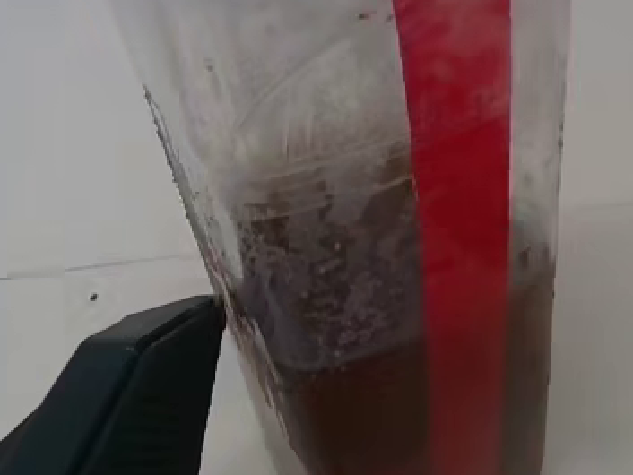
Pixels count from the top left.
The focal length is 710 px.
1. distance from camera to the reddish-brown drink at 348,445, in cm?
9.9 cm
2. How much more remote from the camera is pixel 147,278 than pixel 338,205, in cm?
11.7 cm
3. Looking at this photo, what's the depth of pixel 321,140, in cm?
7.8 cm
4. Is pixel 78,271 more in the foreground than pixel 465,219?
No
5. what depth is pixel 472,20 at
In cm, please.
7.4 cm
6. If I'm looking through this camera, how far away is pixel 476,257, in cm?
8.9 cm
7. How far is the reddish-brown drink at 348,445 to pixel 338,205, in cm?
3.7 cm
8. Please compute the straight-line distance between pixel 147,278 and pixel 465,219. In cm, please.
13.0 cm
